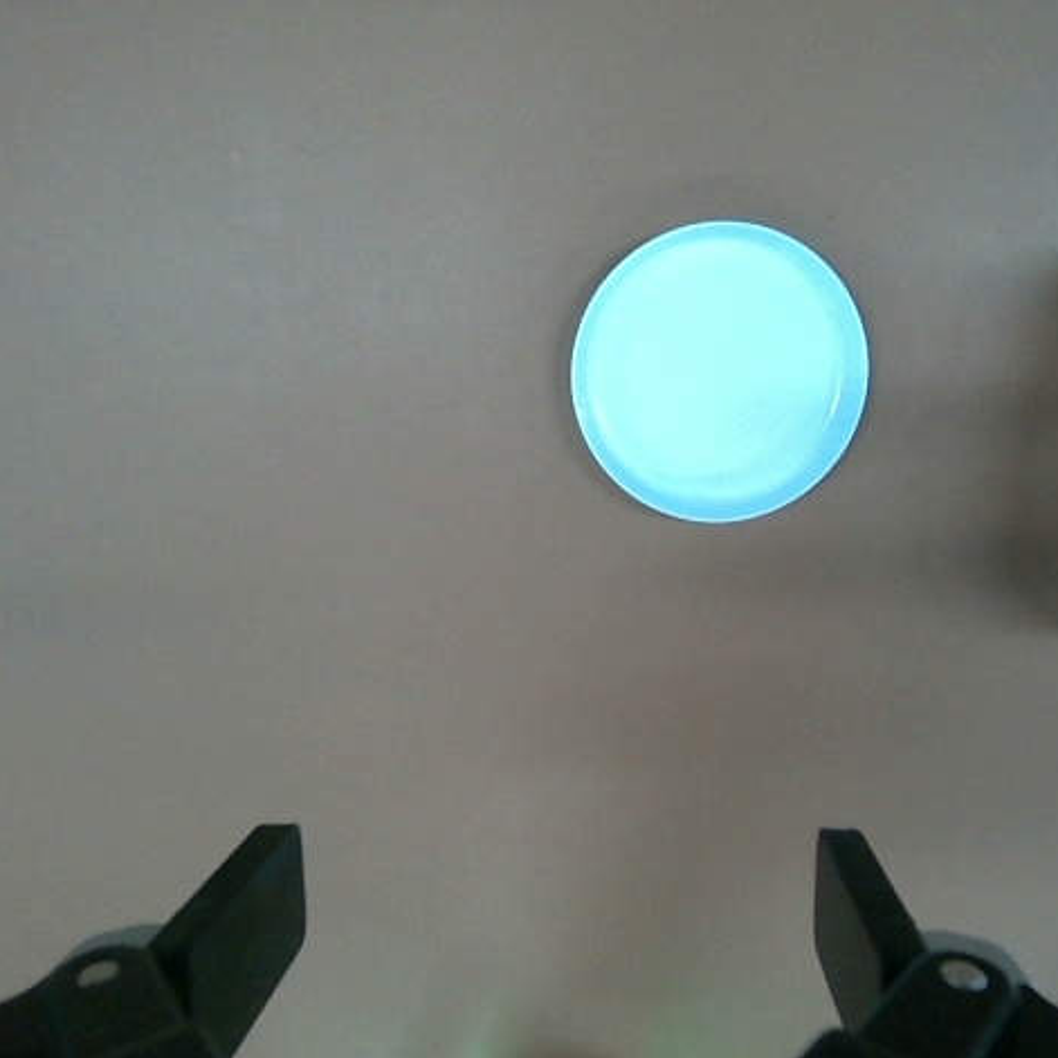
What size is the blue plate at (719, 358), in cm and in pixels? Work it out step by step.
Real span ~ 18.6 cm
Edges: (719, 223), (719, 522)
Span in pixels = 522 - 223 = 299 px
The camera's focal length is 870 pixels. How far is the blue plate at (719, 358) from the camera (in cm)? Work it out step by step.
Depth = focal length * real span / span in pixels = 870 * 18.6 / 299 = 54.1 cm
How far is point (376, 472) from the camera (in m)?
0.581
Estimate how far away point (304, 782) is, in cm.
63.7
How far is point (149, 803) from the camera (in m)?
0.641
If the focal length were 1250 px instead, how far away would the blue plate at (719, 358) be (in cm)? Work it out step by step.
Depth = focal length * real span / span in pixels = 1250 * 18.6 / 299 = 77.8 cm
